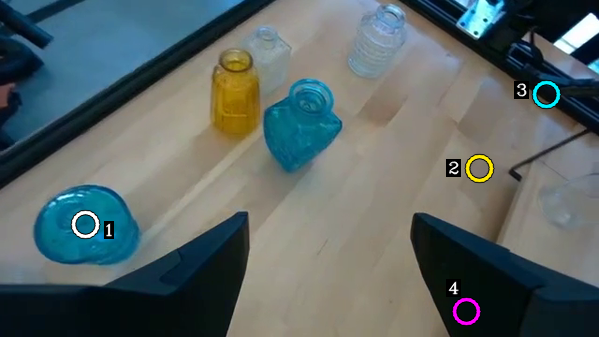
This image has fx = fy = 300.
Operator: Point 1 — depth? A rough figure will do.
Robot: around 25 cm
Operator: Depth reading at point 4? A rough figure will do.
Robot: around 8 cm
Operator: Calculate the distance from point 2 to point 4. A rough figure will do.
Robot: around 47 cm
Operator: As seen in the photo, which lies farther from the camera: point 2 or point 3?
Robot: point 3
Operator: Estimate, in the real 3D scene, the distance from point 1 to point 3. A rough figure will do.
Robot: around 75 cm
